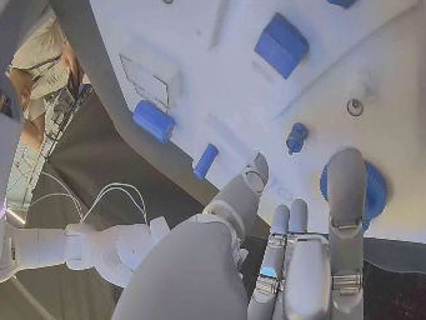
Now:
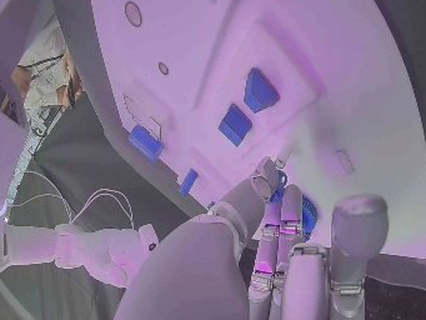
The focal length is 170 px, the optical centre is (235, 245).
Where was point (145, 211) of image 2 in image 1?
[160, 204]
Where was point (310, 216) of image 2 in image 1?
[381, 195]
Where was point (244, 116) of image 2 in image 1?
[296, 33]
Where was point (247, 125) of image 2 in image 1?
[302, 47]
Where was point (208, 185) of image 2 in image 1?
[230, 163]
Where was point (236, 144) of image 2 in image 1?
[287, 72]
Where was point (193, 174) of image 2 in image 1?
[211, 150]
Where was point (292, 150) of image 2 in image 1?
[369, 91]
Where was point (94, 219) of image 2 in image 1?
[109, 216]
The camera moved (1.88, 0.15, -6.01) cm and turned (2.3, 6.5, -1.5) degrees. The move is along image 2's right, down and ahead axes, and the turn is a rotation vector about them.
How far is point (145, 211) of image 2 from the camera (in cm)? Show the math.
Match in image 1: (160, 204)
Lens distortion: too large to triangulate
Estimated depth ≈ 104.1 cm
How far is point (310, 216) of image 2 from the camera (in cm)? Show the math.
Match in image 1: (381, 195)
Lens distortion: too large to triangulate
Estimated depth ≈ 17.2 cm
